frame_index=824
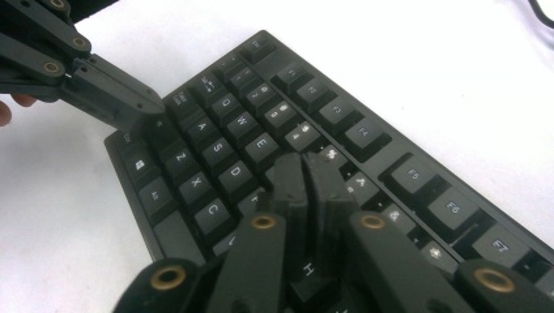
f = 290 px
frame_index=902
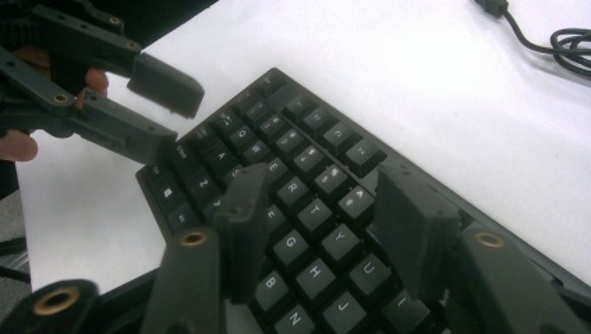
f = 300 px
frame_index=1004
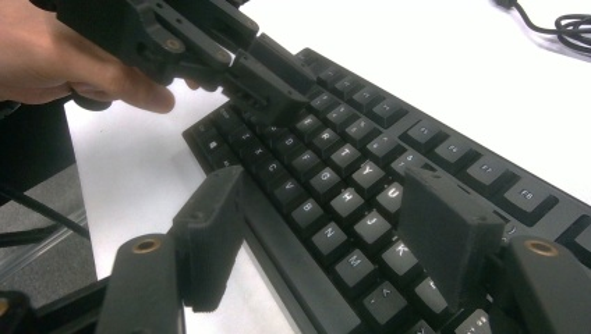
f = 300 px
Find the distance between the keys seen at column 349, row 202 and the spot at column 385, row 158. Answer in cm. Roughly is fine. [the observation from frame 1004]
Around 3 centimeters.

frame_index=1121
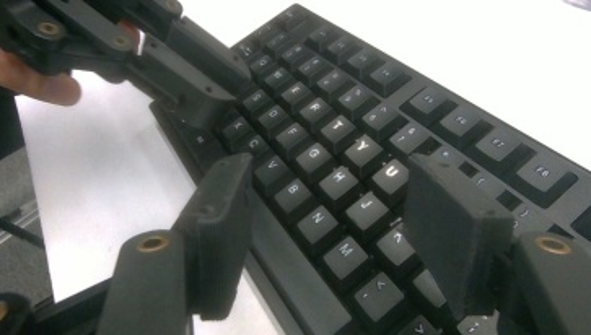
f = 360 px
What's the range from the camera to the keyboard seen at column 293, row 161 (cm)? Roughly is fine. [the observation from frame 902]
Around 17 centimeters.

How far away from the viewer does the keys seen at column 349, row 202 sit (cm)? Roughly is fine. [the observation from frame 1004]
Around 16 centimeters.

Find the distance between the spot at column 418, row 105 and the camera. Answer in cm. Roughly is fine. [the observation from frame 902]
Around 20 centimeters.

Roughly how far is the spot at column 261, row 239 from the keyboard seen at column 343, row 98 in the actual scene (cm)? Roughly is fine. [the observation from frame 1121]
Around 8 centimeters.

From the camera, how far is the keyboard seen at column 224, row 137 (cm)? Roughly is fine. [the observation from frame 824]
Around 15 centimeters.

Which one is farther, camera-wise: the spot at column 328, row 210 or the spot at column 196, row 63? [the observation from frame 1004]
The spot at column 328, row 210.

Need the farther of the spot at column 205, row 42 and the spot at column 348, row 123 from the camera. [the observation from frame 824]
The spot at column 205, row 42.

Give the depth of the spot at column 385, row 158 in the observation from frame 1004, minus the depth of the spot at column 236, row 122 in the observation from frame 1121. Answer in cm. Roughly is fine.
-3 centimeters.

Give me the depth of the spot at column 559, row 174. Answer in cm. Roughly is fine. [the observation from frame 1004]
Around 16 centimeters.

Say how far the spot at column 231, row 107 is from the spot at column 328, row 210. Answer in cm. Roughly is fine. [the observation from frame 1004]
Around 12 centimeters.

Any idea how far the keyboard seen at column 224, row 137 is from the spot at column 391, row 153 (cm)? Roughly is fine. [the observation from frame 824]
Around 8 centimeters.

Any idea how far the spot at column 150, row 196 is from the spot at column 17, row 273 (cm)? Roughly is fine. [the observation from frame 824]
Around 9 centimeters.

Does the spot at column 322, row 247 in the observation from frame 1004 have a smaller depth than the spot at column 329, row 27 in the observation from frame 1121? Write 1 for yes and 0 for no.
1

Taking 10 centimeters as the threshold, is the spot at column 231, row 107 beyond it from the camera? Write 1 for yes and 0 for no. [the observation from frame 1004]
1

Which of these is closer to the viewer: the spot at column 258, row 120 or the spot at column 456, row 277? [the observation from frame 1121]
The spot at column 456, row 277.

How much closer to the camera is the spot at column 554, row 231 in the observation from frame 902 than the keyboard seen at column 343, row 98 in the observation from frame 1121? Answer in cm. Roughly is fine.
5 centimeters.

